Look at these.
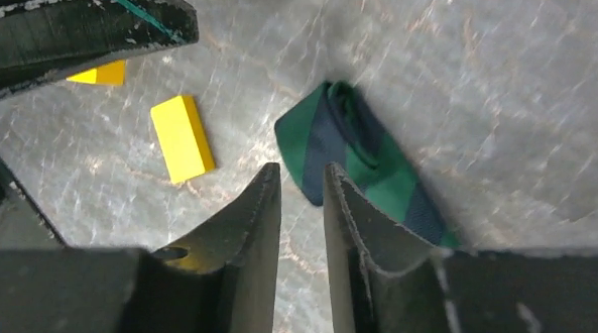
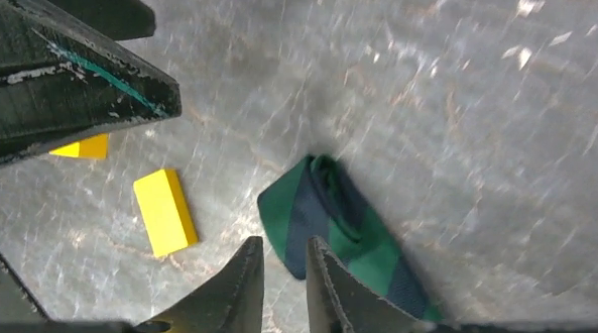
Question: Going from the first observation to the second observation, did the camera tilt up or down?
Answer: up

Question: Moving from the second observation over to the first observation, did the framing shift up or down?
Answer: down

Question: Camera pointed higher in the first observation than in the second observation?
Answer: no

